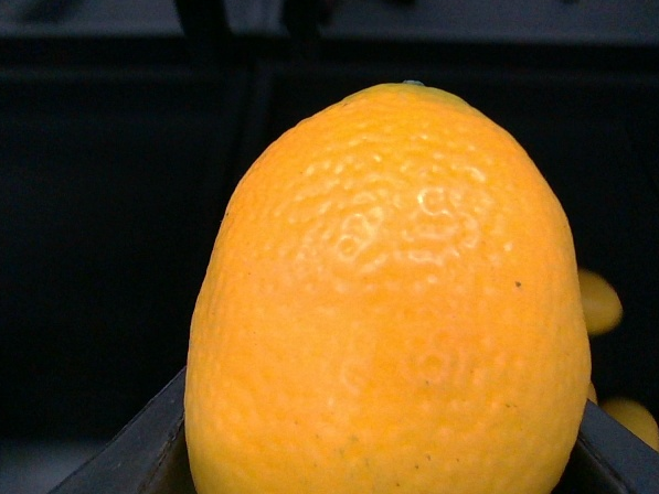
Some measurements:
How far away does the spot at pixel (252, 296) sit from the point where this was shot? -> 6.2cm
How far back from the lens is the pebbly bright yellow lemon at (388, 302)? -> 5.8cm
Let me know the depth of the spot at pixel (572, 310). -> 6.6cm
